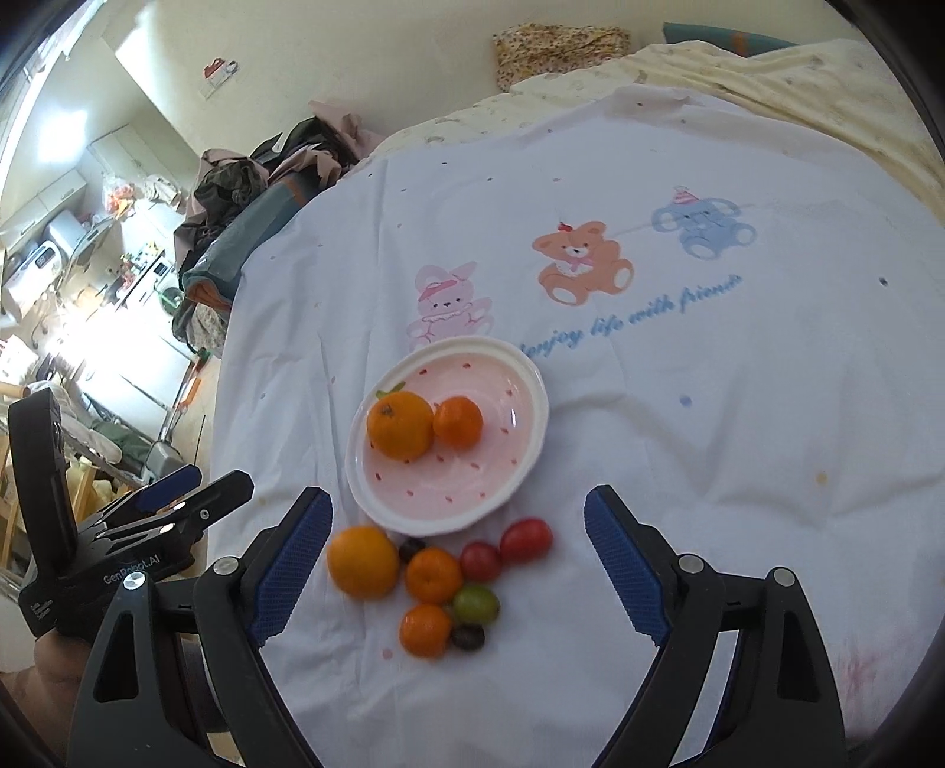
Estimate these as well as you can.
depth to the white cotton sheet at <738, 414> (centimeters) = 21.3
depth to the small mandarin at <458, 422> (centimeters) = 29.9
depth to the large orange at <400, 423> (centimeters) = 30.9
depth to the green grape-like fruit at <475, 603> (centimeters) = 22.0
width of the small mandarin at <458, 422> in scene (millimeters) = 43
